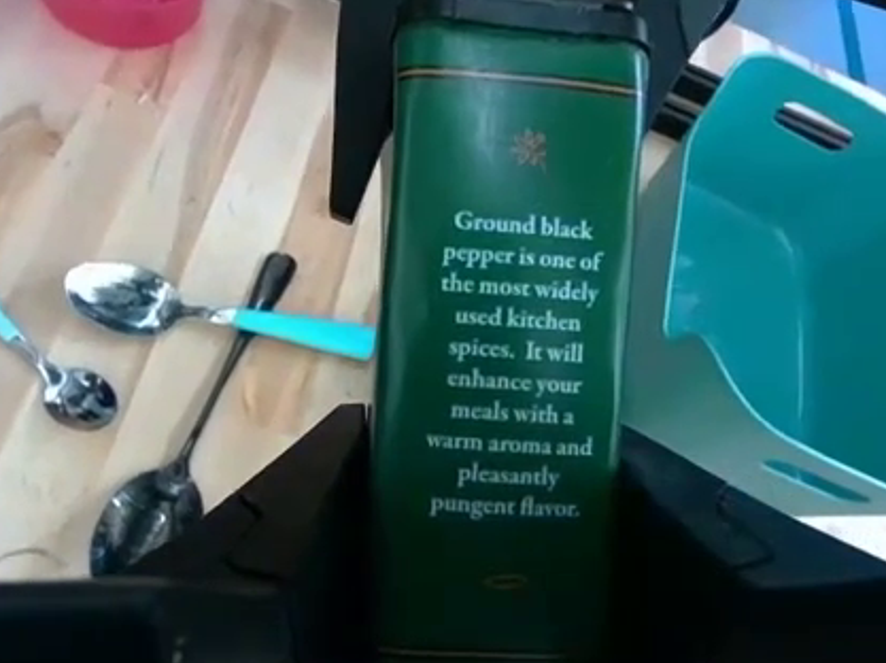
How far should you strafe to line up with the green ground black pepper tin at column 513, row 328, in centimetres? Reply in plain English.
It's 0.1 cm right.
in my own camera frame should I move up or down so I'm pointing straight at the green ground black pepper tin
Reply in plain English.
Up in the wrist-cam view.
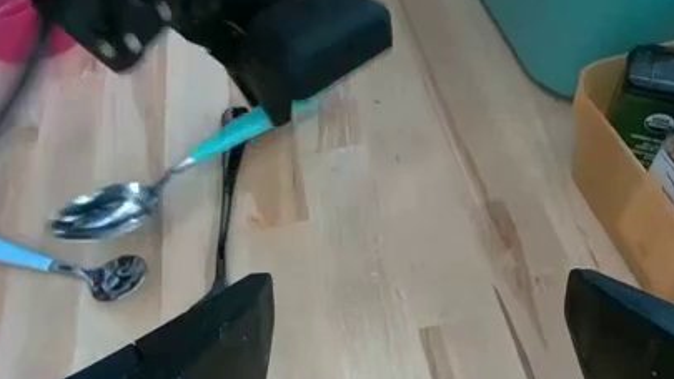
How far should you strafe to line up with the teal handle at column 233, row 133, in centimetres? Reply in plain English.
It's 10.0 cm left.
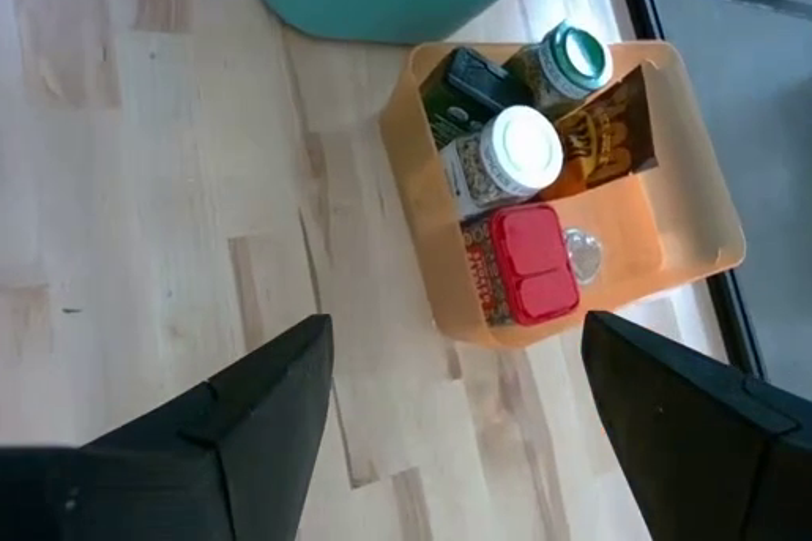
How far should you strafe to line up with the orange bin at column 708, row 210, in centimetres? Reply in plain English.
It's 22.3 cm right.
